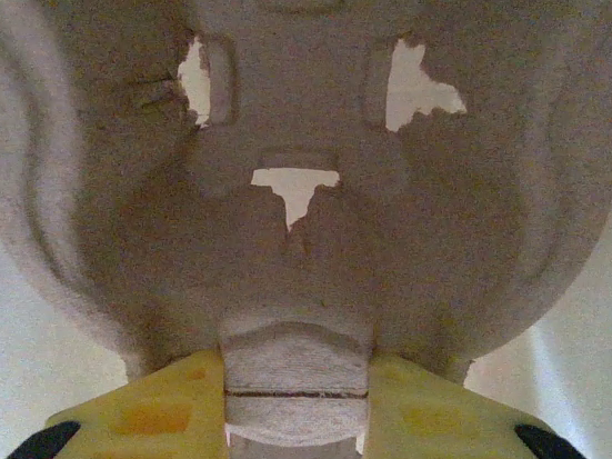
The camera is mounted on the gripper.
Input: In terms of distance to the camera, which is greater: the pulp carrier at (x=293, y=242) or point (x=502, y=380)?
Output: Point (x=502, y=380).
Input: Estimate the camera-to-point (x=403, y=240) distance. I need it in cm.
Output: 9.8 cm.
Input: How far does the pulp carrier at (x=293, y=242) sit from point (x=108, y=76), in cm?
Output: 5.0 cm.
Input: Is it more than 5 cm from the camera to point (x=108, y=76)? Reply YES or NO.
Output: YES.
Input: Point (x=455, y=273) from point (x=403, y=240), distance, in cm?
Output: 1.3 cm.
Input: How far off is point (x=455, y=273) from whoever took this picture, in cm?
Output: 9.1 cm.
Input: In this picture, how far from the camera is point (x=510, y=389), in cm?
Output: 26.6 cm.
